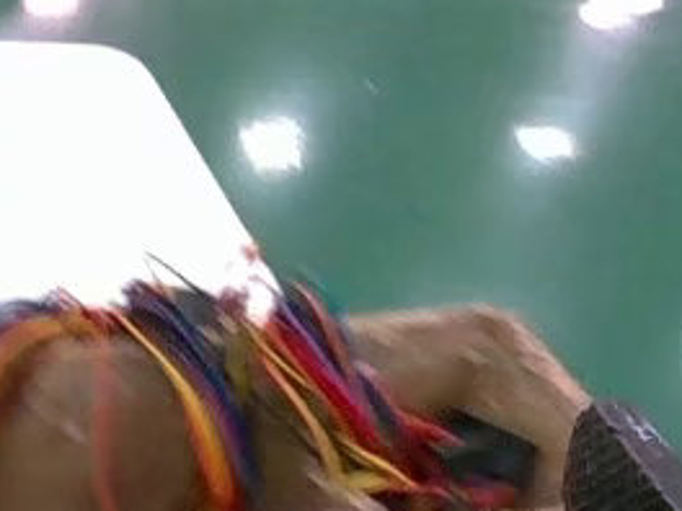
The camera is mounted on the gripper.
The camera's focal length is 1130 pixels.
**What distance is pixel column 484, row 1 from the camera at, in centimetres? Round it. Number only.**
293

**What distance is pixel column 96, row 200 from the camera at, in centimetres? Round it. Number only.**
90

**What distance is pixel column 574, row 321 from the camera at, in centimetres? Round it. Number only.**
197

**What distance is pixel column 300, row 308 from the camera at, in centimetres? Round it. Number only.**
42

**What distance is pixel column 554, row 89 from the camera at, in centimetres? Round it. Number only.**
263

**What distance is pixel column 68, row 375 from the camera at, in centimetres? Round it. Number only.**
39

